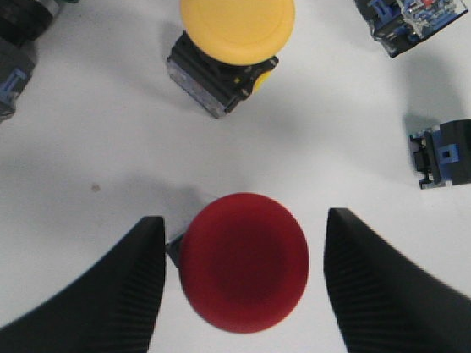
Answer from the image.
To grasp the red button at (244, 262), the gripper must open about thirty-nine millimetres.
Looking through the camera, the red button at (244, 262) is about one hundred twenty-two millimetres away.
In this image, the depth of the yellow button at (237, 8) is roughly one hundred thirty-seven millimetres.
